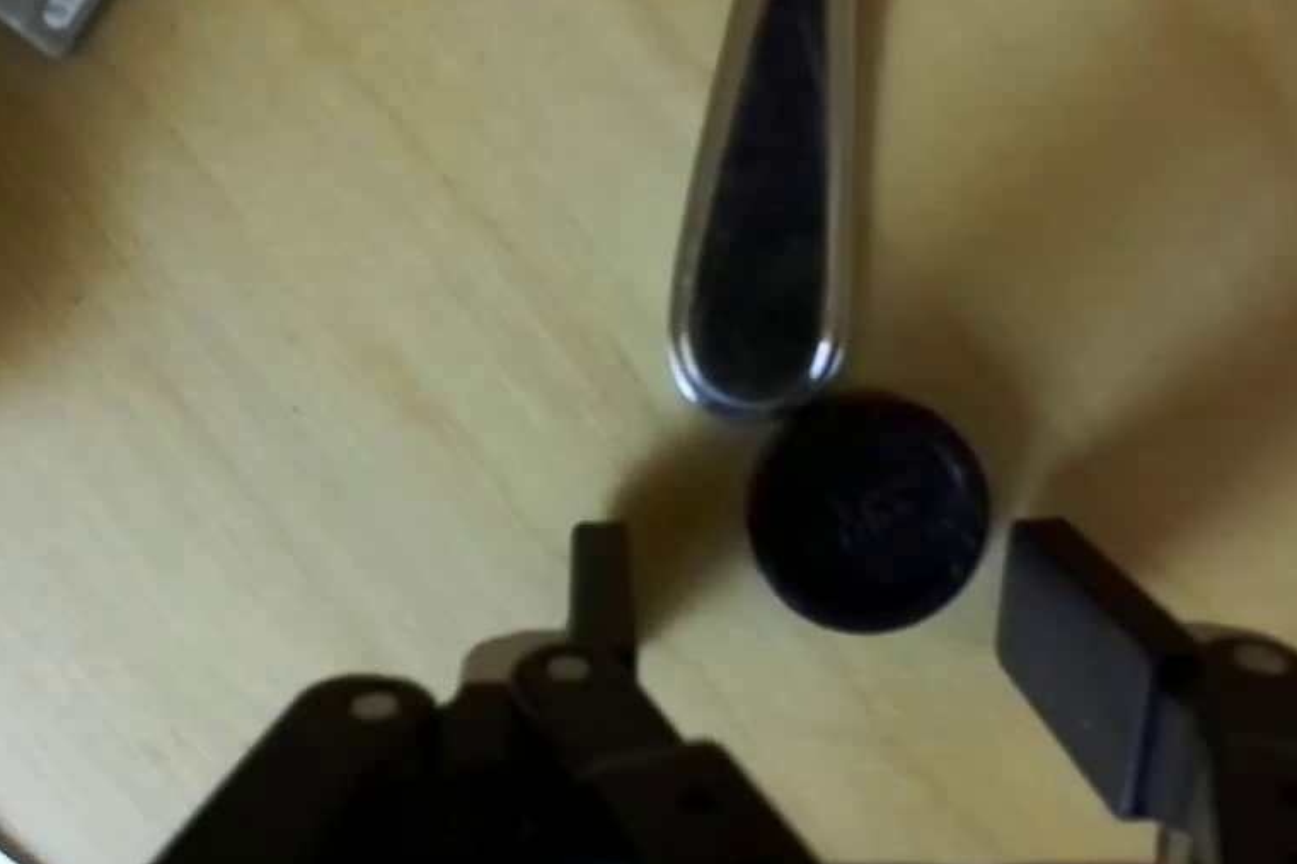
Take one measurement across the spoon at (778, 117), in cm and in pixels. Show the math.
True size: about 1.9 cm
Edges: (705, 113), (858, 122)
Apparent size = sqrt((858 - 705)^2 + (122 - 113)^2) = 153 px
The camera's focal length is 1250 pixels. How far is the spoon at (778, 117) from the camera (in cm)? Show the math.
Distance from the camera = focal length * true size / apparent size = 1250 * 1.9 / 153 = 15.5 cm
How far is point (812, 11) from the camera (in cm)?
15.4
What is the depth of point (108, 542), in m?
0.171
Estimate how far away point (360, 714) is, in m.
0.114
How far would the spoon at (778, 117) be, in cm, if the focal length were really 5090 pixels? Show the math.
Distance from the camera = focal length * true size / apparent size = 5090 * 1.9 / 153 = 63.2 cm
